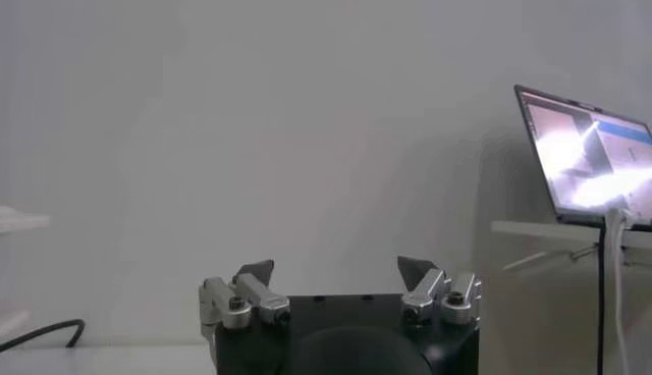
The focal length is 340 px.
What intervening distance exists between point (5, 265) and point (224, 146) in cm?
30.3

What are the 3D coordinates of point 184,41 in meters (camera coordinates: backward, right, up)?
(-0.479, -0.207, 0.219)

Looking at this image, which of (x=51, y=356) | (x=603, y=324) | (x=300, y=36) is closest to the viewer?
(x=603, y=324)

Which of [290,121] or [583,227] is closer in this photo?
[583,227]

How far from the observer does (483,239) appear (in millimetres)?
622

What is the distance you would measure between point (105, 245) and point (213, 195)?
15.2 cm

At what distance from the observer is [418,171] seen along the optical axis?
1.939ft

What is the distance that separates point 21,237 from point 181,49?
0.321 meters

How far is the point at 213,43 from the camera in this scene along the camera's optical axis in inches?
19.39

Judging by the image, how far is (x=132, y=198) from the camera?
0.456 m

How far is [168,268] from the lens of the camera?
0.465 metres

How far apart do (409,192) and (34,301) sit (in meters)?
0.553

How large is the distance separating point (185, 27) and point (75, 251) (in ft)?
1.121

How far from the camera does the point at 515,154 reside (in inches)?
26.02

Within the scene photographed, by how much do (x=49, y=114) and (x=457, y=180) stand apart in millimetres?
630

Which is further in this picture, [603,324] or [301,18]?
[301,18]

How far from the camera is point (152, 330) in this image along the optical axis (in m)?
0.456

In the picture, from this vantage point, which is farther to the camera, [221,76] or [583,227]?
[221,76]

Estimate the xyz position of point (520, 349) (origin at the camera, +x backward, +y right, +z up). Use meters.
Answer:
(-0.617, 0.356, -0.288)

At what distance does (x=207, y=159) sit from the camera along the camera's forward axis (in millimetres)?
486

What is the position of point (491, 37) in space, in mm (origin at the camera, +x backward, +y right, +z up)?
(-664, 326, 312)

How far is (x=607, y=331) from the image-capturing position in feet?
1.130

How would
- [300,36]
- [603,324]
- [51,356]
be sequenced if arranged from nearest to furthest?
[603,324] → [51,356] → [300,36]
